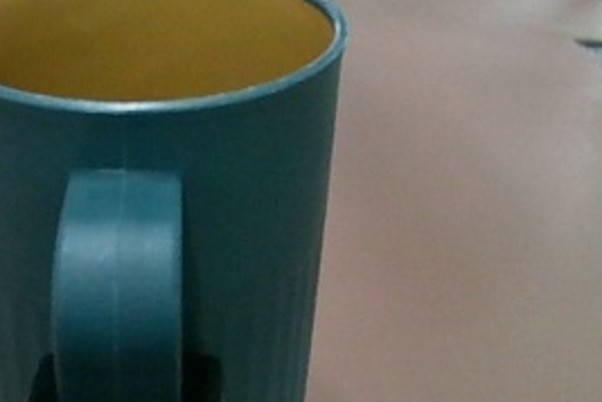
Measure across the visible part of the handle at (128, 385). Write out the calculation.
Actual size ≈ 1.6 cm
Edge pixels: (57, 385), (179, 385)
Size in pixels = 179 - 57 = 122 px
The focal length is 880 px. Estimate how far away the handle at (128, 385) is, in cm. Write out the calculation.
Distance from the camera = focal length × actual size / size in pixels = 880 × 1.6 / 122 = 11.5 cm
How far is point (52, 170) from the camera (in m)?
0.13
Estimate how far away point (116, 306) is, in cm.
11.1
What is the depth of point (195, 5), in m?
0.19
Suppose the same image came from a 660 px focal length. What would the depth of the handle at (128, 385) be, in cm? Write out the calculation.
Distance from the camera = focal length × actual size / size in pixels = 660 × 1.6 / 122 = 8.7 cm
